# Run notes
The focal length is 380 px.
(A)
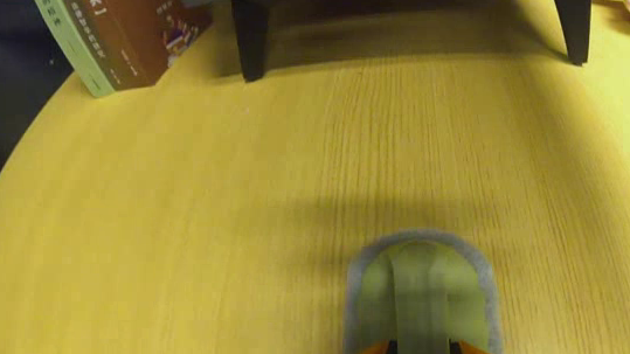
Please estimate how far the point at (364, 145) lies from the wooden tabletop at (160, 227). 18.0 cm
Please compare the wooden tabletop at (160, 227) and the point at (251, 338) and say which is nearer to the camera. The point at (251, 338)
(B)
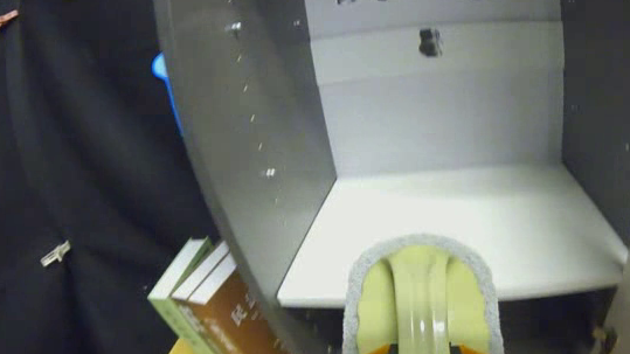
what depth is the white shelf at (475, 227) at 40.1 cm
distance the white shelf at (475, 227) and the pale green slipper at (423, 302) 29.1 cm
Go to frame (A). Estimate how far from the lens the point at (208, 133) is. 34.8 cm
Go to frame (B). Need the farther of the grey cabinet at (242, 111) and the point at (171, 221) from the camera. The point at (171, 221)
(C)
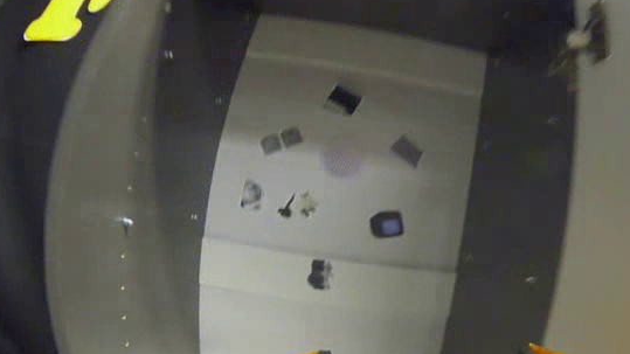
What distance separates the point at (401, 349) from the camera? 48.2 cm
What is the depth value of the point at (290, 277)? 50.1 cm
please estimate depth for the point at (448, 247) 49.1 cm
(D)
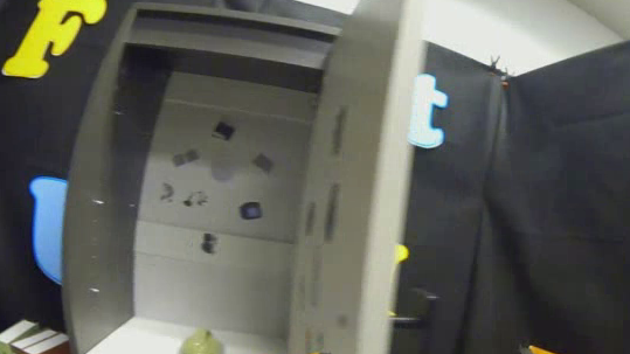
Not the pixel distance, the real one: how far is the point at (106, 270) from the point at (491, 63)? 144.7 cm
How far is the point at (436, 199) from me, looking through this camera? 116.7 cm
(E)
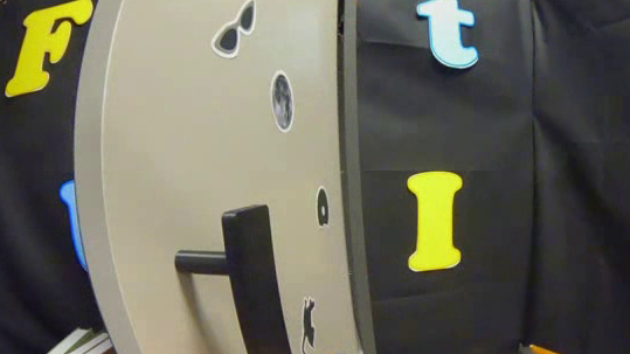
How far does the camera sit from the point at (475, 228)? 103.4 cm
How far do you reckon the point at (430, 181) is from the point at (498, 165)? 23.0 cm
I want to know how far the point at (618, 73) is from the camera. 70.2 cm
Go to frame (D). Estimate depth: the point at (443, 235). 116.0 cm
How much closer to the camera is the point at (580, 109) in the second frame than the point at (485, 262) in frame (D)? 73.3 cm
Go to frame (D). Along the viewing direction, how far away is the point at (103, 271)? 59.6 cm
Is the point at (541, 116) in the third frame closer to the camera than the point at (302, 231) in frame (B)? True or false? True
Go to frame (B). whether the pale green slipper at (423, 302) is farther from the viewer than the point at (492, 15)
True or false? False
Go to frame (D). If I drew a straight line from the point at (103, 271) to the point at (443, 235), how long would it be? 97.9 cm
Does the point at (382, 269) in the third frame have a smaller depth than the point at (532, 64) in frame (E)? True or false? True
